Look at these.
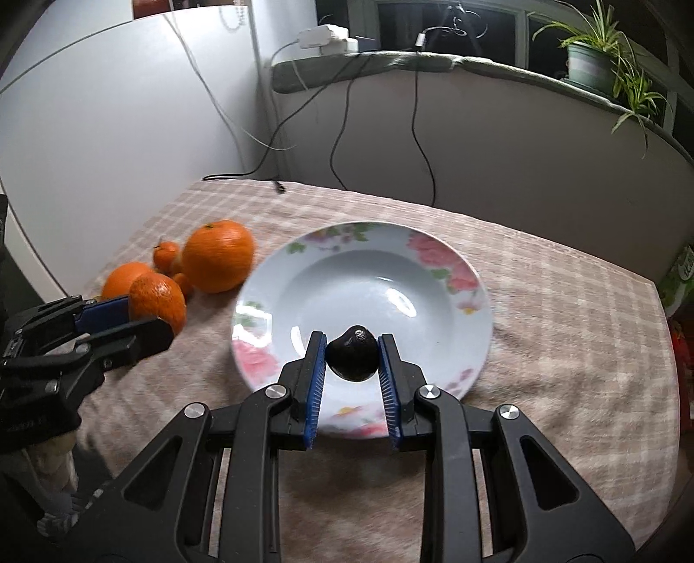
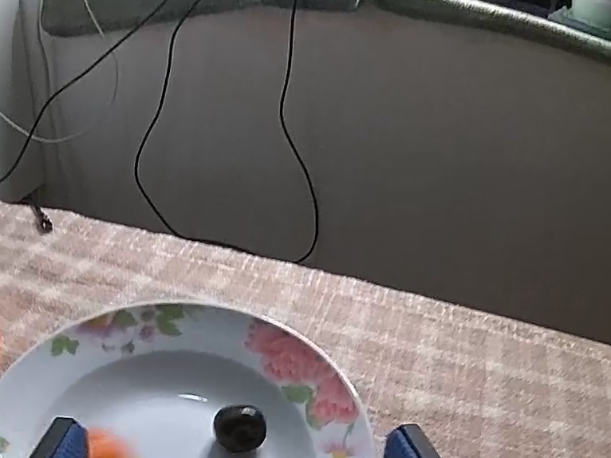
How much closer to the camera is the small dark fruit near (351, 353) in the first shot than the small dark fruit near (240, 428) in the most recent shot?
10.8 centimetres.
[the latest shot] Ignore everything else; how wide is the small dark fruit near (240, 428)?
2.4 centimetres.
